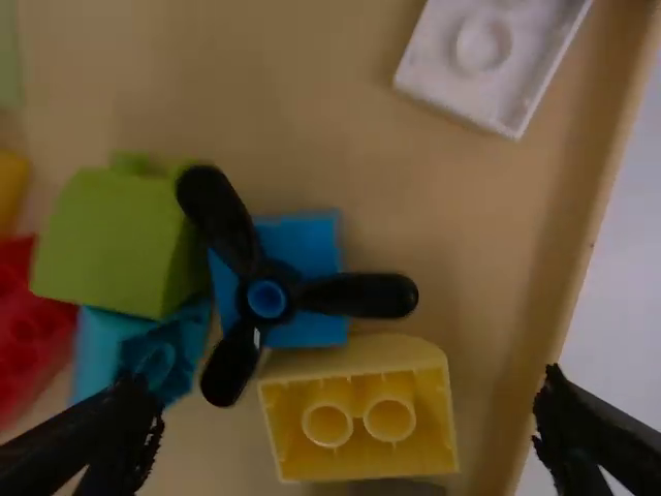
Q: please estimate depth for the black propeller at (271,298)
In cm, please.
A: 9.4
Q: Check: the lime block at (119,236) nearer than 20cm to camera? Answer yes or no.
A: yes
Q: how far is the lime block at (119,236) from the yellow block at (359,409) in real life
In cm, please.
A: 7.1
Q: 20cm — is the white plate at (485,57) closer than that to the camera? Answer yes or no.
A: yes
Q: How much is the distance from the black propeller at (271,298) to the white plate at (485,57), in cm?
A: 7.4
Q: If you measured straight from pixel (36,299) to pixel (467,41) with a ruler, what would you get, in cm?
A: 12.9
